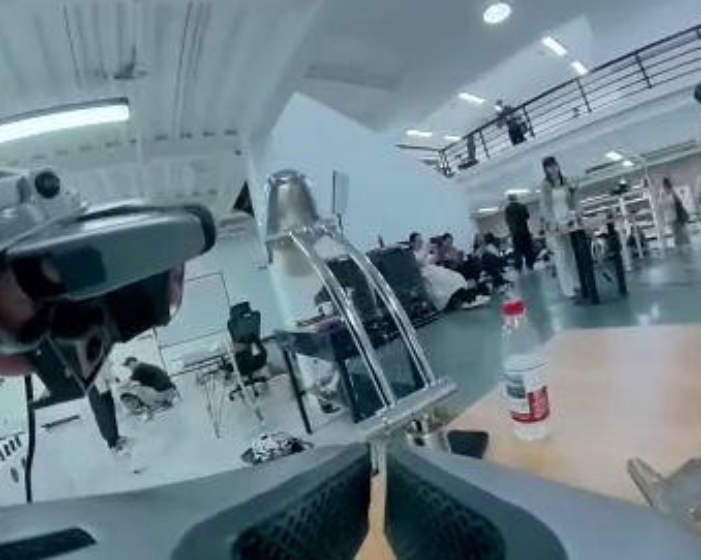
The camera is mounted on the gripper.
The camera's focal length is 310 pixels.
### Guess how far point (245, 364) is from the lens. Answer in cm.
approximately 359.9 cm

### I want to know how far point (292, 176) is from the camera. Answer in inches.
approximately 10.3 in

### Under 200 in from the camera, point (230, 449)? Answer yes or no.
yes

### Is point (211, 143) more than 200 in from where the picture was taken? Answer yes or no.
no

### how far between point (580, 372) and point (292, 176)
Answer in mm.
approximately 672 mm

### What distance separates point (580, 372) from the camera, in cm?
approximately 54.7 cm

